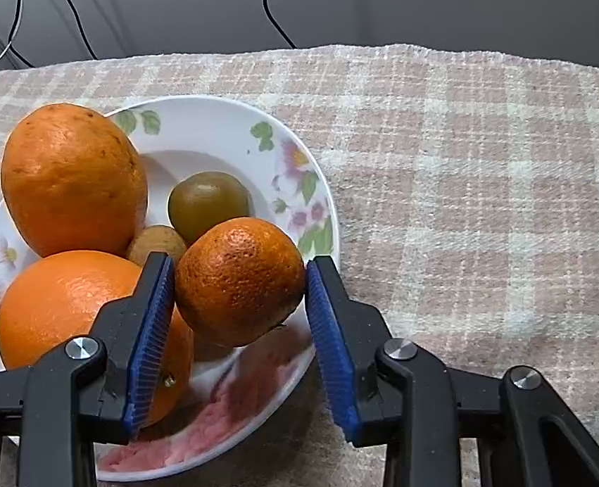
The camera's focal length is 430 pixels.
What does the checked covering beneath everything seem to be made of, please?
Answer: Woven fabric
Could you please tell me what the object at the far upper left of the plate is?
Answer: It is an orange-coloured fruit that looks like a citrus fruit.
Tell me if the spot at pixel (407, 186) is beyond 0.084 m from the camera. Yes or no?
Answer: Yes
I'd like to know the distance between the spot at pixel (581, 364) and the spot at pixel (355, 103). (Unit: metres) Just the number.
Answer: 0.172
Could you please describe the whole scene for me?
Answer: A black gripper with blue pads is holding a small orange citrus fruit over a white plate with a floral pattern. Other fruits, including larger orange ones and a small olive-green one, rest on the plate. The plate sits on a beige and white checked cloth, with a grey surface and some thin dark cables behind it.
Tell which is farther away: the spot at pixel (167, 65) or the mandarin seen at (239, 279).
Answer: spot at pixel (167, 65)
